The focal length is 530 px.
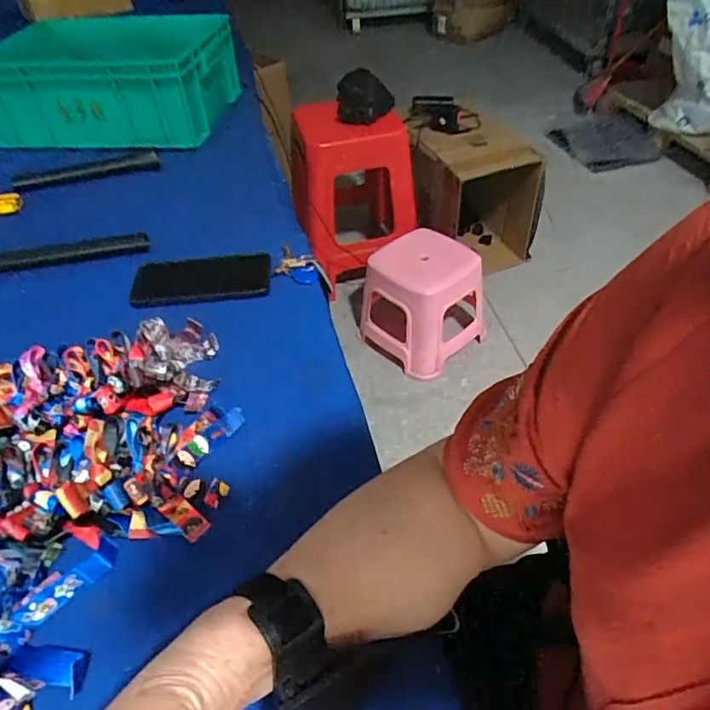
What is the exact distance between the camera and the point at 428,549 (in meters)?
0.36

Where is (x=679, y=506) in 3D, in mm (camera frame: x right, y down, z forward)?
(143, 66, 234)

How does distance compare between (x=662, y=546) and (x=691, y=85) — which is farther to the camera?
(x=691, y=85)

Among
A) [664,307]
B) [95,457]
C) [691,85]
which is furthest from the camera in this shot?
[691,85]

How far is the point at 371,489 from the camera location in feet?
1.25

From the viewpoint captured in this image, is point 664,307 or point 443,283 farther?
point 443,283

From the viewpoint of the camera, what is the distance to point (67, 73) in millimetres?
820

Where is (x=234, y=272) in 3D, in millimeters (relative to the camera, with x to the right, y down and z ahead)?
(-143, -98, 634)

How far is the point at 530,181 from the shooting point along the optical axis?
1709 mm

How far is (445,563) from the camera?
1.201 ft

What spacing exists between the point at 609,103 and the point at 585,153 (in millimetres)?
440

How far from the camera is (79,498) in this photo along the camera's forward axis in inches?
16.13

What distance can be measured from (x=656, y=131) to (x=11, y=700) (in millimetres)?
2642

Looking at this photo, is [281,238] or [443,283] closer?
[281,238]

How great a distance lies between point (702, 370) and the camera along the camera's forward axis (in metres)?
0.23

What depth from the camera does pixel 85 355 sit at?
529 mm

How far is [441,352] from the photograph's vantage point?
4.775ft

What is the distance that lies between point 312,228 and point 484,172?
1.685 feet

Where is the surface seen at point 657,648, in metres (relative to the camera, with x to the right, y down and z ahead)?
(0.138, 0.134, 0.244)

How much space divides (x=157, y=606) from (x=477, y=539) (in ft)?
0.83

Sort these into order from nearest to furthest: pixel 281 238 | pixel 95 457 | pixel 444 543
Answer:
pixel 444 543 → pixel 95 457 → pixel 281 238

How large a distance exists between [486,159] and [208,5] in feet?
3.08

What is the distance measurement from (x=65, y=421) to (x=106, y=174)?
53.5 cm
